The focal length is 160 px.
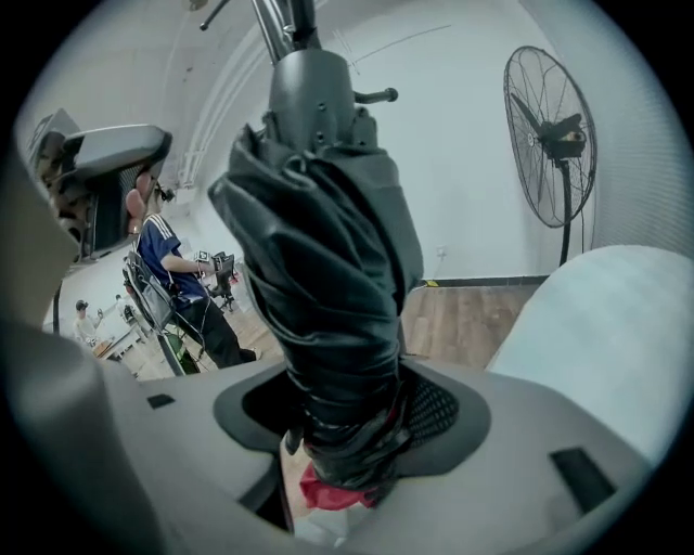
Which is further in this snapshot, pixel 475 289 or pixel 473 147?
pixel 475 289

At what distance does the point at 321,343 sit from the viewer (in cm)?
6.5

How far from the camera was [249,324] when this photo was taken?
2.24m

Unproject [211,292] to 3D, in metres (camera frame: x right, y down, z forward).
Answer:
(-3.026, 0.388, 3.024)

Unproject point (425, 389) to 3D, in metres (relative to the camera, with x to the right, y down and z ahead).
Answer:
(0.040, 0.059, 0.070)

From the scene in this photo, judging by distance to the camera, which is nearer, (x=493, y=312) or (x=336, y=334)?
(x=336, y=334)

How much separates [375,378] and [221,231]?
4195 millimetres

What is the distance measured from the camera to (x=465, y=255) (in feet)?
3.99

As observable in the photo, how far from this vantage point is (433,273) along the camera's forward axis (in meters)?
1.46

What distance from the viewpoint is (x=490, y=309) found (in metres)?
1.02

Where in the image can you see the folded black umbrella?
[325,272]

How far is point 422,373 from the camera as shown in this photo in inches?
2.93

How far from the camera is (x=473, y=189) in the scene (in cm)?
95.0

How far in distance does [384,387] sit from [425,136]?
1.49 m

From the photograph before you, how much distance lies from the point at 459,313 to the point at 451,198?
89.7cm

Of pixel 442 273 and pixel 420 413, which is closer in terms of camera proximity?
pixel 420 413

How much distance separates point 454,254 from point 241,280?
3455 mm

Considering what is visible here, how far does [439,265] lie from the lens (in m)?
1.38
